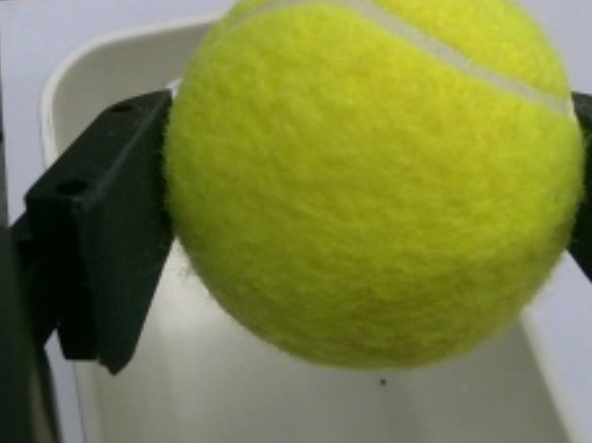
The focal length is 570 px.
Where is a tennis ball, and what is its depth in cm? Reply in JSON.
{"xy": [371, 147], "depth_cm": 7.6}
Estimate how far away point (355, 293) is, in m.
0.081
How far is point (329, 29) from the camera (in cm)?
7.9
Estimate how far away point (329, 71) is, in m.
0.077
